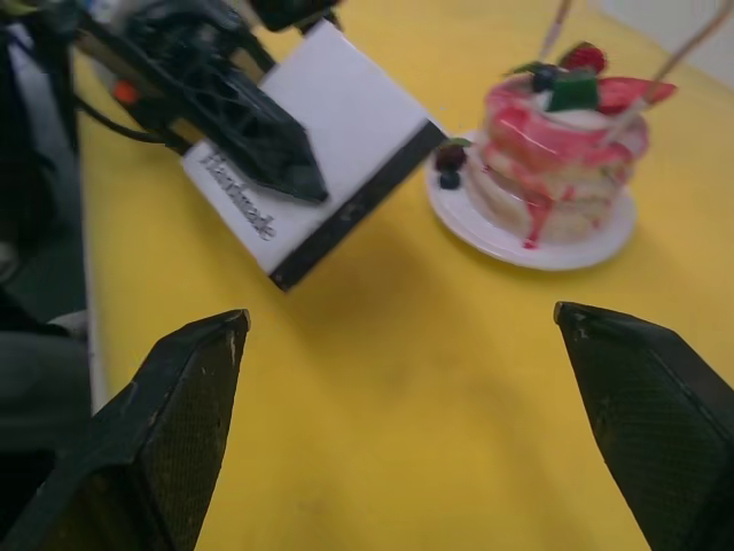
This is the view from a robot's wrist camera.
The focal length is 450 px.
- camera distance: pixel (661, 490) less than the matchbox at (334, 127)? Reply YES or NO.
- YES
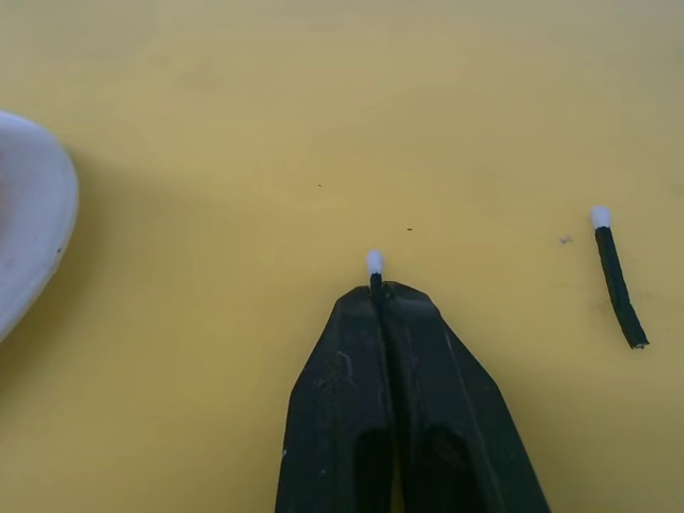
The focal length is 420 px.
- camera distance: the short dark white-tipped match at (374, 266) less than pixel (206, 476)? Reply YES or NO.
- NO
